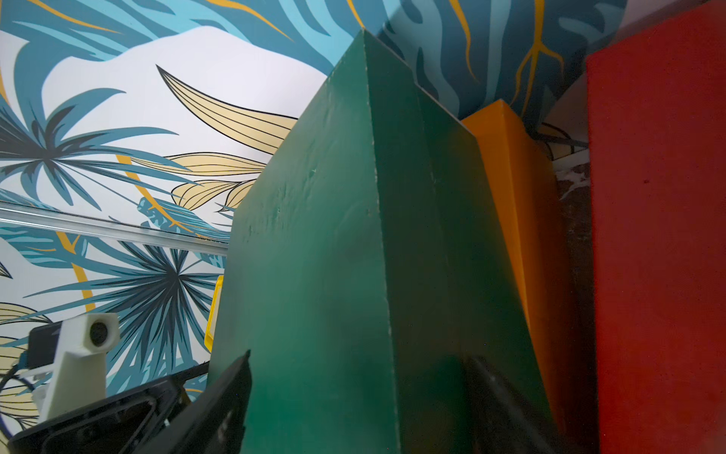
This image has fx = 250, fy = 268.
### How much farther into the scene does the spot at <570, 275> lie than the spot at <382, 227>? Tell me briefly.
13.3cm.

### Tell me the distance from the viewpoint to the spot at <61, 297>. Tell me briefly.
Close to 54.6cm.

### Depth to the spot at <345, 192>, please. Tell me briefly.
Looks like 11.4cm.

